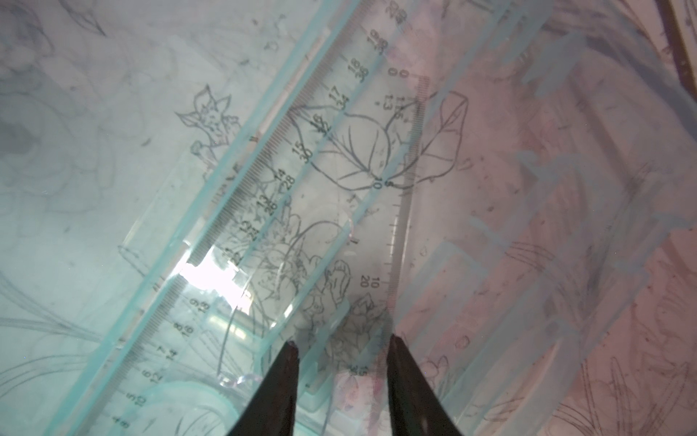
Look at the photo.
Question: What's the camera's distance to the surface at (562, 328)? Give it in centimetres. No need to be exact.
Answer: In this image, the depth of the surface at (562, 328) is roughly 11 cm.

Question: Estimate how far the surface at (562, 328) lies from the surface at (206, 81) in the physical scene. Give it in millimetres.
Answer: The estimated distance from the surface at (562, 328) to the surface at (206, 81) is 175 mm.

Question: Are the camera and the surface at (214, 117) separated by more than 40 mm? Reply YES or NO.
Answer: YES

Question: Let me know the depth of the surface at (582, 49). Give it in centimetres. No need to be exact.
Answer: The estimated depth of the surface at (582, 49) from the camera is 9 cm.

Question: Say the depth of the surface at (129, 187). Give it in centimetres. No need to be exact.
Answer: From the viewpoint of this photo, the surface at (129, 187) is 9 cm away.

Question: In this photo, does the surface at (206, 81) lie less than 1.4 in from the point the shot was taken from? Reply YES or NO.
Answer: NO

